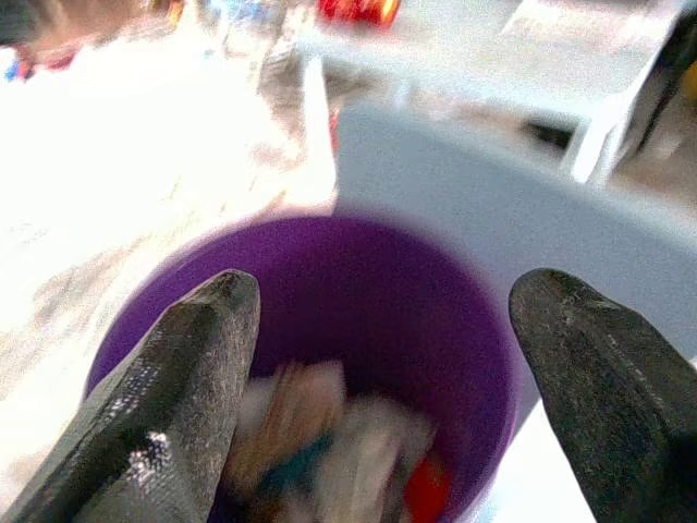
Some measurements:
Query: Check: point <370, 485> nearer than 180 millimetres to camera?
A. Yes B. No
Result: B
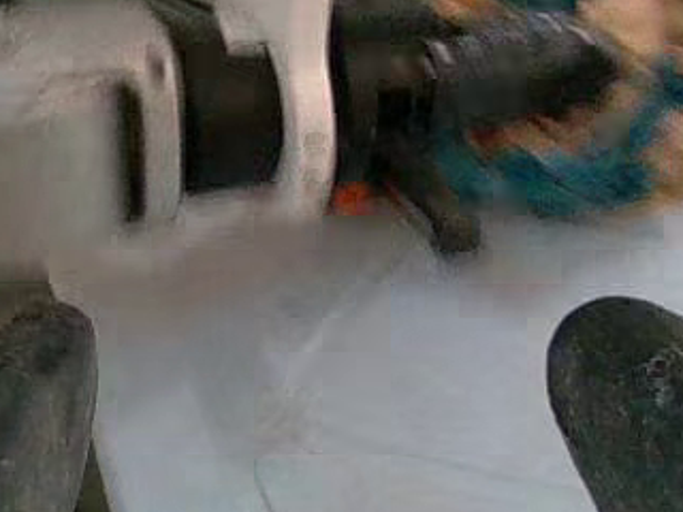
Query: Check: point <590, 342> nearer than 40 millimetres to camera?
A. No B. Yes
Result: A
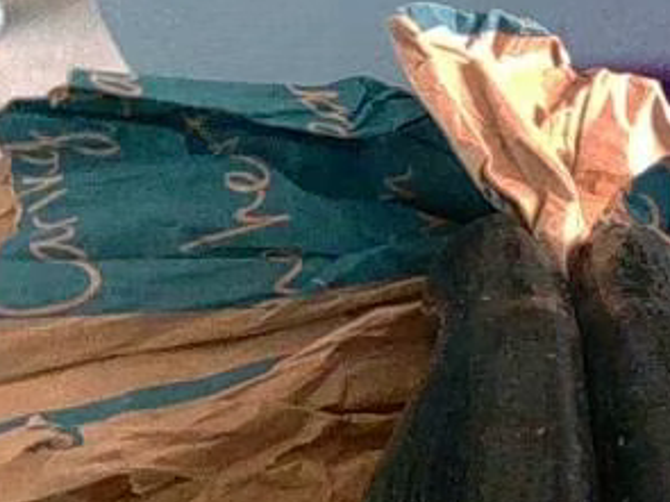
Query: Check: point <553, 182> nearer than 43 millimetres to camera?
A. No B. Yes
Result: A
